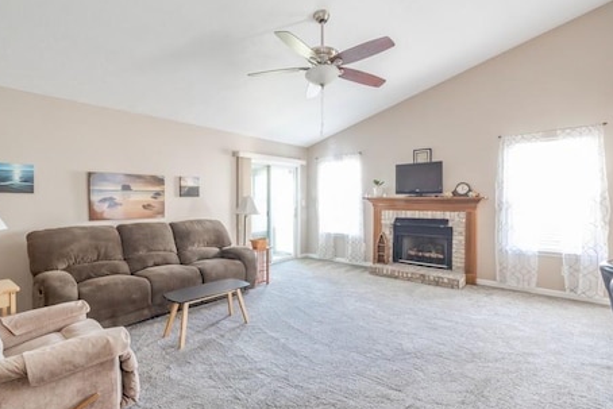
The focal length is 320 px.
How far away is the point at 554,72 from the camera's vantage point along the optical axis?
439 centimetres

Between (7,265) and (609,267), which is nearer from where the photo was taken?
(609,267)

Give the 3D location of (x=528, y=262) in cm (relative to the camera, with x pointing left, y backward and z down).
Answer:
(-310, -456, 81)

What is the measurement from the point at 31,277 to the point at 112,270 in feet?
2.64

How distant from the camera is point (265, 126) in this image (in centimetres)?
564

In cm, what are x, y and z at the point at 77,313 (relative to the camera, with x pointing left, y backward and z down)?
(164, -230, 78)

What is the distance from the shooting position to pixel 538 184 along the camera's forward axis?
4.46 m

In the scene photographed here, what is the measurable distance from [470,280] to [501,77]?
3039mm

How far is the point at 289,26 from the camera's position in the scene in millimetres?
3325

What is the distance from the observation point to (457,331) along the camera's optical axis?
325 centimetres

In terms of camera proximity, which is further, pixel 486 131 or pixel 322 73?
pixel 486 131

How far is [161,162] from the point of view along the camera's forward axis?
4682 millimetres

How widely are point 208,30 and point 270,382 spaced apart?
10.3 feet

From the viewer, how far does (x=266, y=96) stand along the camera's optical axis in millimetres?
4673

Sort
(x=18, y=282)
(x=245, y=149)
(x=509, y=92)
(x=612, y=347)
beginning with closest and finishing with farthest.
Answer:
(x=612, y=347) → (x=18, y=282) → (x=509, y=92) → (x=245, y=149)

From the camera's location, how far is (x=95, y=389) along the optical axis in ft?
5.90

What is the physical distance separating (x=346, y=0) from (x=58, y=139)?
3479mm

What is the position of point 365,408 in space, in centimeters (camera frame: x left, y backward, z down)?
(-37, -206, 130)

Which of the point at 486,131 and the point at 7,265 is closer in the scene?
the point at 7,265

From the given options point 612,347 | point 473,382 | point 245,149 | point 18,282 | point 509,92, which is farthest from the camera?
point 245,149

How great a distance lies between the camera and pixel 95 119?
3.99 metres

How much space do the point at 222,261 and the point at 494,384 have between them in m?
3.22

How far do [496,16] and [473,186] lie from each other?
2286mm
